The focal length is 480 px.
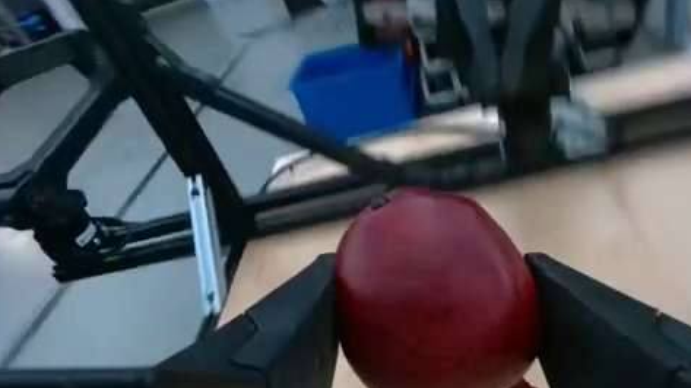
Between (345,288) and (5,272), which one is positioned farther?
(5,272)

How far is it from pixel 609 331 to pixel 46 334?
2.367m

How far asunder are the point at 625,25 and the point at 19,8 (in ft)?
18.462

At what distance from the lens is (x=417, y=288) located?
86mm

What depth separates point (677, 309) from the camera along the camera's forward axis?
1.089ft

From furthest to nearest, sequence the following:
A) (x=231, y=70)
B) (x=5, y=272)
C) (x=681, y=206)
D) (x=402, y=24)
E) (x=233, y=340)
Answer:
(x=231, y=70) > (x=5, y=272) > (x=681, y=206) > (x=402, y=24) > (x=233, y=340)

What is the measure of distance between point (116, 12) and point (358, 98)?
182.3 cm

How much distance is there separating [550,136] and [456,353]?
461 mm

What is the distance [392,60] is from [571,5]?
194.1cm

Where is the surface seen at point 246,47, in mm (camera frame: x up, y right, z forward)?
(1301, -869, 4236)

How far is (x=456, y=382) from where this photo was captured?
0.085m

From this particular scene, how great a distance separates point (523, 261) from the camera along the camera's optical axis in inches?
3.75

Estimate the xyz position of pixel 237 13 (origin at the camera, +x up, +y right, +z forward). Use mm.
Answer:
(1820, -1078, 4820)

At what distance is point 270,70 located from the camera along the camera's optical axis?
352.6cm

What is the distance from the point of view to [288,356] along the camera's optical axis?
0.217 ft

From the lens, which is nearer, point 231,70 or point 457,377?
point 457,377

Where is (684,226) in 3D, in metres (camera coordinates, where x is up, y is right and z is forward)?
(-0.029, 0.297, 0.385)

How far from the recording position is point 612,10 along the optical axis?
11.39 inches

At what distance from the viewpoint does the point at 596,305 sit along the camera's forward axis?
7.3cm

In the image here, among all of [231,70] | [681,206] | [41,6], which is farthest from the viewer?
[41,6]

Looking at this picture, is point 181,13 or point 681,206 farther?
point 181,13

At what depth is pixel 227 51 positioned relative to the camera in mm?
4088

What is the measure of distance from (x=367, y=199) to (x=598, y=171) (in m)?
0.254
